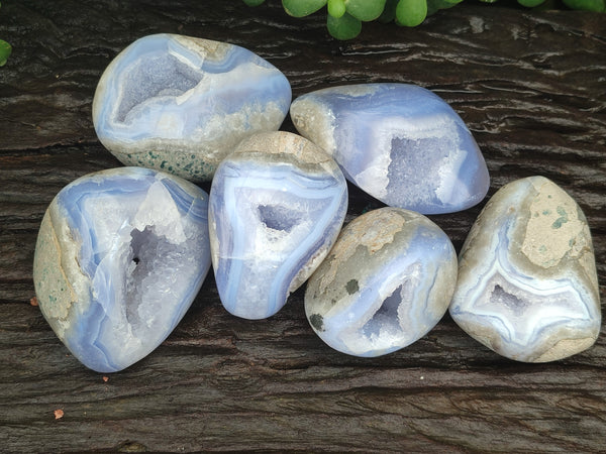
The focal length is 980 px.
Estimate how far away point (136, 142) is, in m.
0.362
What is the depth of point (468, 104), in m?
0.393
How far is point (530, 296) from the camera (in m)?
0.351
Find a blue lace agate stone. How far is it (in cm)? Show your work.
Position in the image: (120, 262)
Edge pixels: (80, 359), (159, 174)
Span in pixels = √((159 − 80)² + (359 − 174)²) = 201 px
True span ≈ 7.2 cm
Distance = focal length × true span / span in pixels = 980 × 7.2 / 201 = 35.1 cm
